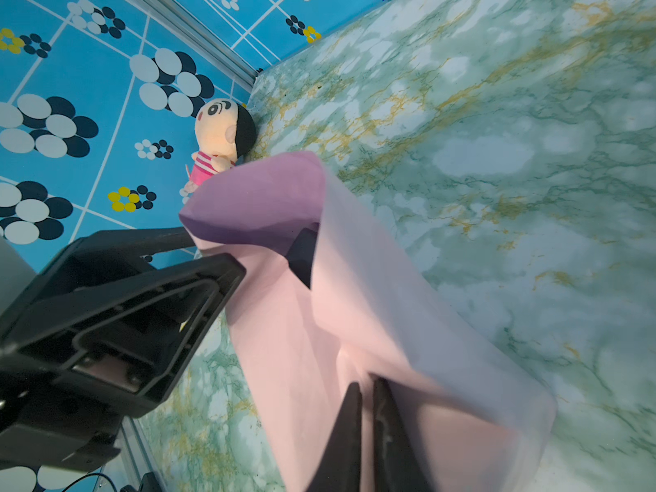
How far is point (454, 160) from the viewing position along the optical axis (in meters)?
0.24

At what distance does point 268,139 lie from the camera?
51.8 centimetres

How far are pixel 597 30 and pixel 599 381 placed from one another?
240 mm

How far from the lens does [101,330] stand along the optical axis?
0.436 feet

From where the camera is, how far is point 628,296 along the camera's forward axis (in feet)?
0.46

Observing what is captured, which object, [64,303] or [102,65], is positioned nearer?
[64,303]

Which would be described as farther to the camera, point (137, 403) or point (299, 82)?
point (299, 82)

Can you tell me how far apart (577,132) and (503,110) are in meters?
0.06

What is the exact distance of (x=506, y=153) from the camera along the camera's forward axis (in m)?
0.21

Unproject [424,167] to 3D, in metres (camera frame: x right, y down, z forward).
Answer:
(0.097, -0.074, 0.263)

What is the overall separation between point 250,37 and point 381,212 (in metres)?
0.53

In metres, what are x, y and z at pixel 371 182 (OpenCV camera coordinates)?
(0.052, -0.068, 0.306)

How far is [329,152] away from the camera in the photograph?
1.238 feet

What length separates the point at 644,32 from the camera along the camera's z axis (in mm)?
164

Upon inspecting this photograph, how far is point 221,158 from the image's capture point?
524 mm

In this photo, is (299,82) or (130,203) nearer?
(299,82)

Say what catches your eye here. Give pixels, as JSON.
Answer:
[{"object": "black gift box", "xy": [303, 255]}]

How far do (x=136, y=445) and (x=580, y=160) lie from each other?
73.0 cm
